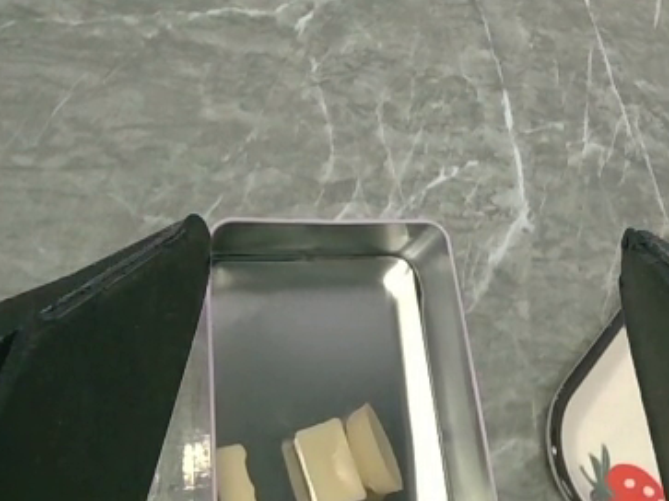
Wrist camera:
Left or right: which way must the jaws travel to line up with the open metal tin near 452,337?
Answer:
Right
fingertips to the open metal tin near 452,337, forward component along the gripper's pointing direction only?
Answer:
74 millimetres
